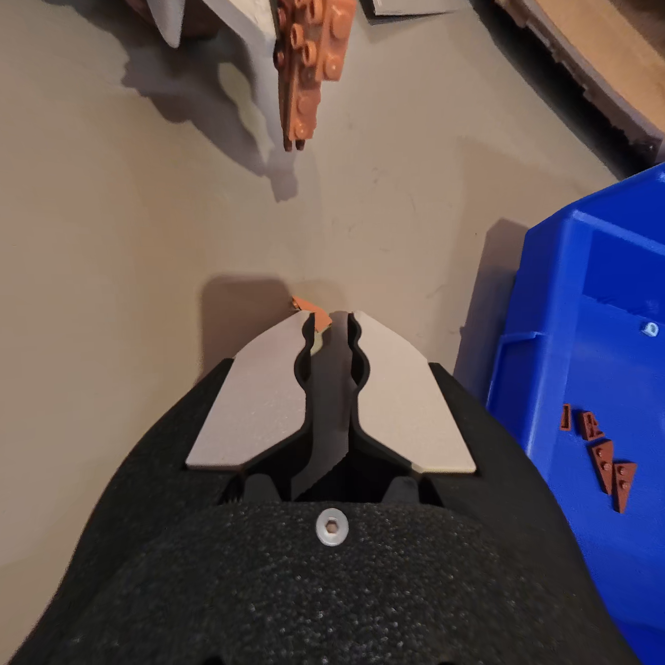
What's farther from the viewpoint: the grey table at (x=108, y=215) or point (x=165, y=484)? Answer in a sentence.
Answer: I think the grey table at (x=108, y=215).
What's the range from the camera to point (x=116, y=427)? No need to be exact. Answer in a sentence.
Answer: Point (x=116, y=427) sits about 5 inches away.
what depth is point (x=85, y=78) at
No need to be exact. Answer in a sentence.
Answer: It's 6 inches away.
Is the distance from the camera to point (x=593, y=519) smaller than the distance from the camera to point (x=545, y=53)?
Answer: Yes
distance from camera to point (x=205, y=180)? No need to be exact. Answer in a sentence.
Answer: Point (x=205, y=180) sits about 6 inches away.
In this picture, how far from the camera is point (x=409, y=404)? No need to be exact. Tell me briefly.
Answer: Close to 3 inches.
